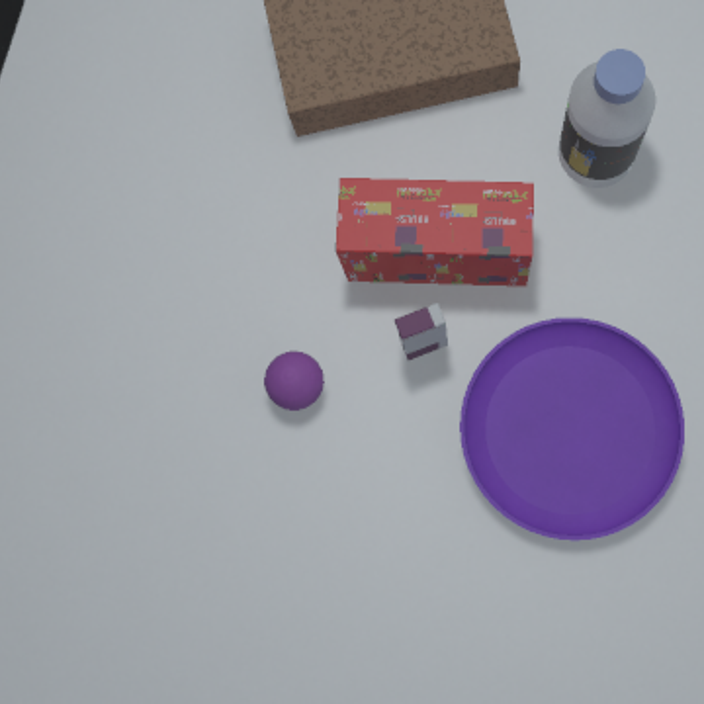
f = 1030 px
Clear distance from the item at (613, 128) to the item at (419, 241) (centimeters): 4.4 centimeters
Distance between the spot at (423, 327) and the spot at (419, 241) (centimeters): 5.5 centimeters
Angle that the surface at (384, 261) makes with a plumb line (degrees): 1°
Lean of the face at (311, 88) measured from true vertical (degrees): 90°
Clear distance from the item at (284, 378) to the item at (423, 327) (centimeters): 5.6 centimeters
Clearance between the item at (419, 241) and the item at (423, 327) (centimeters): 3.1 centimeters
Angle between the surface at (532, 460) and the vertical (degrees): 90°
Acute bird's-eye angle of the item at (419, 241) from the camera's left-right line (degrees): 3°
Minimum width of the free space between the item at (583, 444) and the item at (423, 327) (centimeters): 2.7 centimeters
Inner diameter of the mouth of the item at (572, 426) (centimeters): 14.3 centimeters
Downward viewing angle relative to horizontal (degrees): 76°
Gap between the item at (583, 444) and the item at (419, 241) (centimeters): 3.0 centimeters
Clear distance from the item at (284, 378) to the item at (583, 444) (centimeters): 9.4 centimeters
